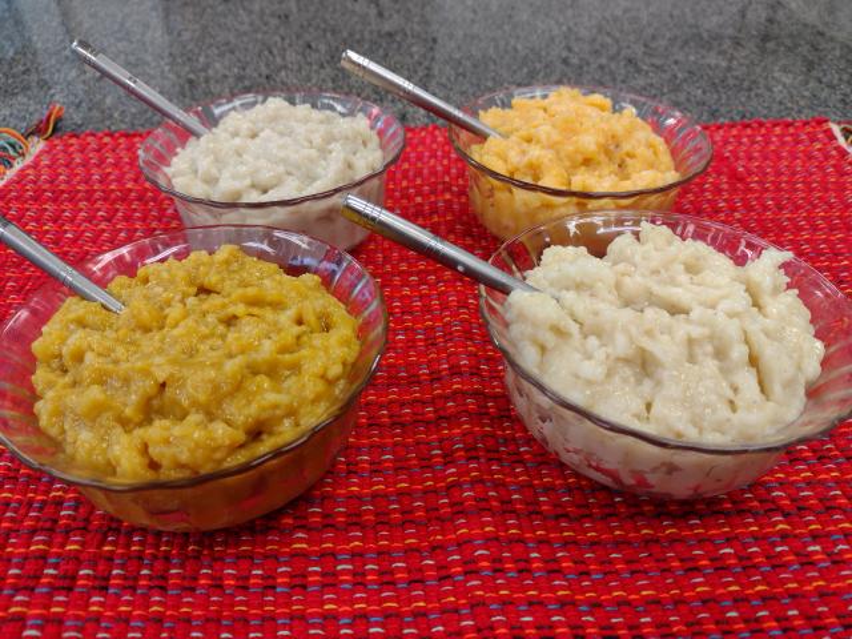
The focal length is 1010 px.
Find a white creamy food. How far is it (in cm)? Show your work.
Location: (668, 336)
Edges: (509, 304), (818, 368)
Size in pixels = sqrt((818 - 509)^2 + (368 - 304)^2) = 316 px
Physical size ≈ 10.7 cm
Distance from the camera = focal length * physical size / size in pixels = 1010 * 10.7 / 316 = 34.2 cm
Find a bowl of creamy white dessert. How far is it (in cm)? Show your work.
Location: (277, 161)
Edges: (141, 169), (400, 153)
Size in pixels = sqrt((400 - 141)^2 + (169 - 153)^2) = 259 px
Physical size ≈ 11.6 cm
Distance from the camera = focal length * physical size / size in pixels = 1010 * 11.6 / 259 = 45.2 cm
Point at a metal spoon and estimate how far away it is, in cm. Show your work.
Location: (429, 245)
Edges: (344, 203), (535, 290)
Size in pixels = sqrt((535 - 344)^2 + (290 - 203)^2) = 210 px
Physical size ≈ 7.6 cm
Distance from the camera = focal length * physical size / size in pixels = 1010 * 7.6 / 210 = 36.6 cm
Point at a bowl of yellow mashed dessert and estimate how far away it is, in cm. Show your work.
Location: (575, 155)
Edges: (466, 163), (711, 147)
Size in pixels = sqrt((711 - 466)^2 + (163 - 147)^2) = 246 px
Physical size ≈ 11.0 cm
Distance from the camera = focal length * physical size / size in pixels = 1010 * 11.0 / 246 = 45.2 cm
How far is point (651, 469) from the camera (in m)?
0.330
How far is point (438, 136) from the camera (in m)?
0.560
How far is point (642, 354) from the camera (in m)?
0.339
